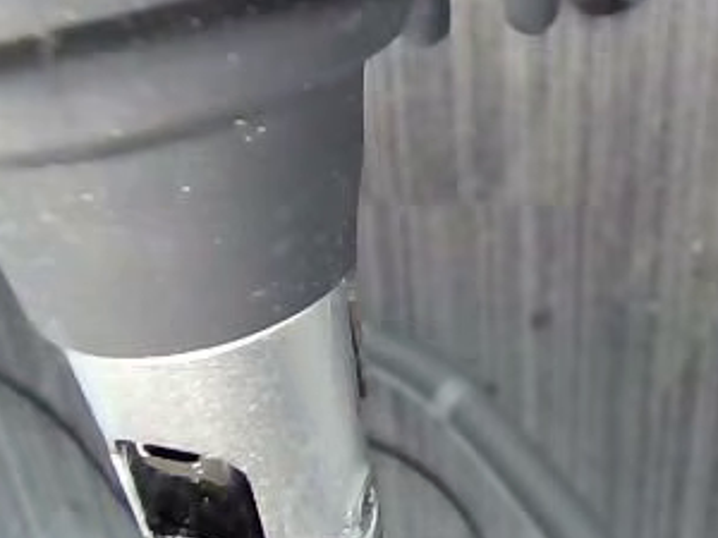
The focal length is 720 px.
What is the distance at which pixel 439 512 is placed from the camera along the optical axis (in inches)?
34.01

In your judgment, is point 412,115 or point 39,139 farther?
point 412,115

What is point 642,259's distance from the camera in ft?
2.192

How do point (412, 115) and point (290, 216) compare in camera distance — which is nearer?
point (290, 216)

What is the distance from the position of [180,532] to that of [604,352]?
0.695m

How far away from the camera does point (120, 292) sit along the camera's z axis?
0.220ft

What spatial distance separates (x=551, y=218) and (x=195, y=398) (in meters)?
0.632

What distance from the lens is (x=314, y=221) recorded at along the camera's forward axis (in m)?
0.068

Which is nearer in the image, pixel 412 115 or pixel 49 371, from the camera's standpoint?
pixel 412 115

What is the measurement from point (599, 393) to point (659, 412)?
6.5 cm

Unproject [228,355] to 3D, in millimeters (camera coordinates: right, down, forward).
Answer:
(-12, 8, 72)

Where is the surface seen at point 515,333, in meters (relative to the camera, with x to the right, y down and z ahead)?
(0.160, 0.066, 0.738)

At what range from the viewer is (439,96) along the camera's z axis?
0.647 metres

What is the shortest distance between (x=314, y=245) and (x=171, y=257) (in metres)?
0.012

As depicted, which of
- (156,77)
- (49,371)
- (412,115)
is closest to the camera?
(156,77)

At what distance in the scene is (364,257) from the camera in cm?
73.9

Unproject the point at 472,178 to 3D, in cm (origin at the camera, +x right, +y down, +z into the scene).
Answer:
(10.7, -8.6, 67.4)

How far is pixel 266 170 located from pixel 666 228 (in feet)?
2.152

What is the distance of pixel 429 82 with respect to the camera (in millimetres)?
643

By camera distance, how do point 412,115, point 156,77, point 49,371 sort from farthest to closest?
point 49,371, point 412,115, point 156,77

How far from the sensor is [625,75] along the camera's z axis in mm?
597

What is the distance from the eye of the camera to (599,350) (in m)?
0.723
